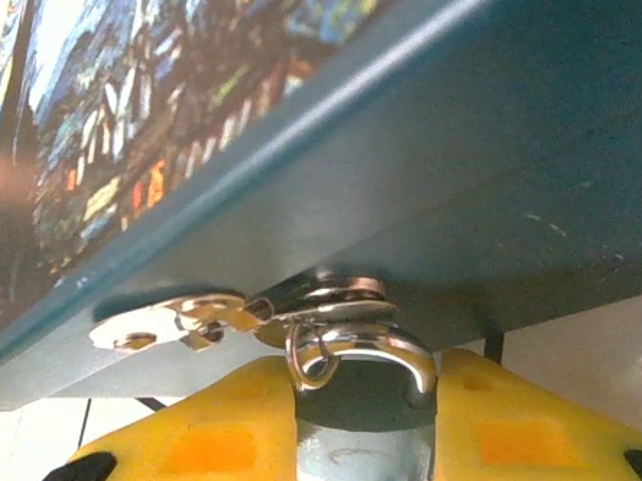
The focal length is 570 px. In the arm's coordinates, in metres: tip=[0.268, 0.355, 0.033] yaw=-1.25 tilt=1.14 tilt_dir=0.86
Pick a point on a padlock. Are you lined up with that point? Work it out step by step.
Padlock: at (354, 432)
Spot straight below the gripper: (366, 391)
Offset right in the picture ≈ 0.018 m (as if seen from straight overhead; perspective puts the point's pixel left of the landing spot)
Offset up in the picture ≈ -0.007 m
Picture right, in the arm's axes = (cos(yaw), sin(yaw)) = (cos(-1.25), sin(-1.25)) = (0.315, -0.949)
Picture up, in the arm's axes = (-sin(yaw), cos(yaw)) = (0.949, 0.315)
Move = offset right * picture right + offset up * picture up = 0.018 * (0.315, -0.949) + (-0.007) * (0.949, 0.315) = (-0.001, -0.019) m
Target = tip + move = (0.268, 0.355) + (-0.001, -0.019) = (0.267, 0.336) m
Length of the move = sqrt((-0.001)^2 + (-0.019)^2) = 0.019 m
Lined up (within 0.02 m)? 0.019 < 0.02, so yes
